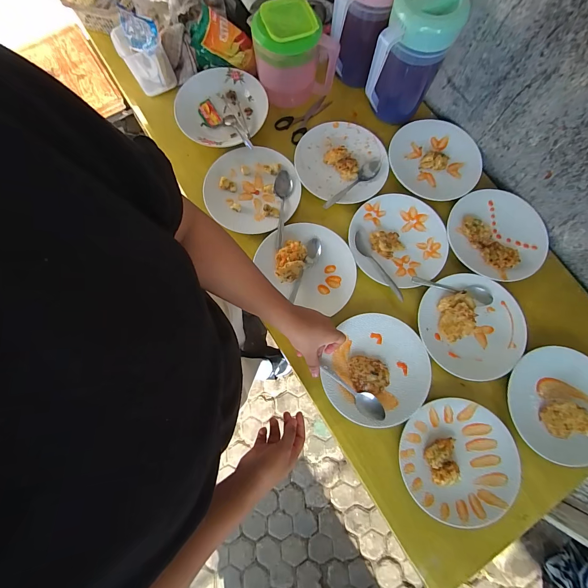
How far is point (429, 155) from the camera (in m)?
0.684
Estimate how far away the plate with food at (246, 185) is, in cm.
65.3
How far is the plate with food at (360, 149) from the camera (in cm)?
67.3
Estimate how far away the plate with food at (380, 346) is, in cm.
58.5
